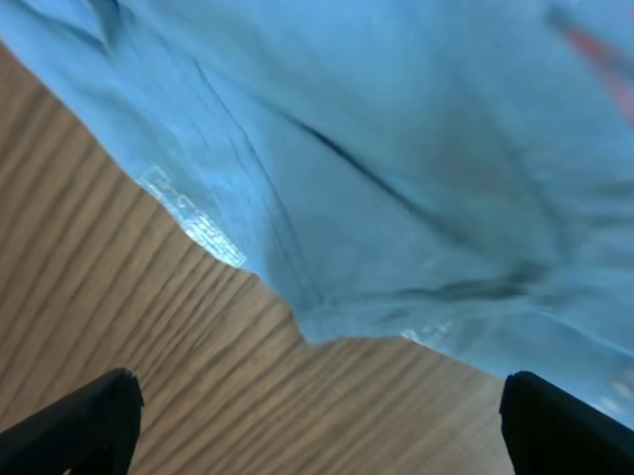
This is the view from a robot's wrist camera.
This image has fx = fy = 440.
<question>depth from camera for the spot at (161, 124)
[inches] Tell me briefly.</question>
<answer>In this image, the depth of the spot at (161, 124) is roughly 6.7 inches.</answer>
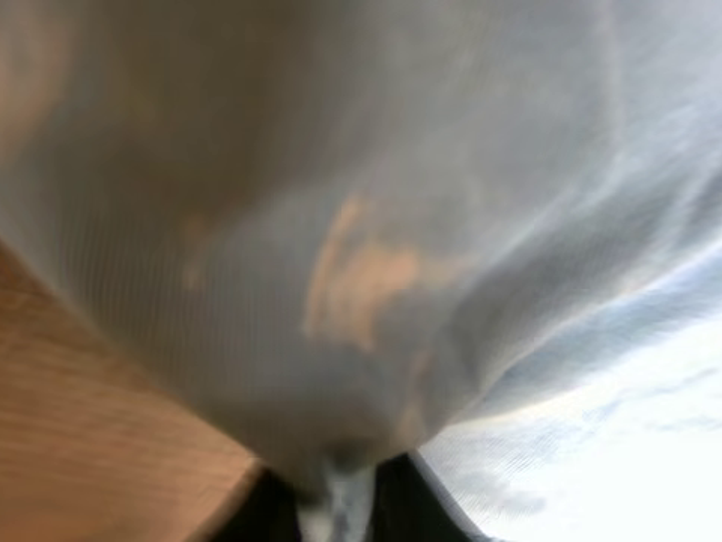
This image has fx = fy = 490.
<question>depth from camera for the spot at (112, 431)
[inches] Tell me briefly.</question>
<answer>In this image, the depth of the spot at (112, 431) is roughly 3.4 inches.</answer>
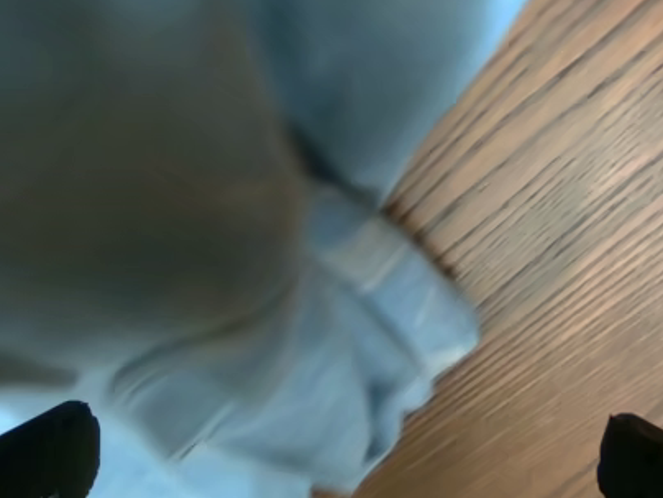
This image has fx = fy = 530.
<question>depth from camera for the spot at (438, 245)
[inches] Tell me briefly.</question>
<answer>In this image, the depth of the spot at (438, 245) is roughly 6.1 inches.</answer>
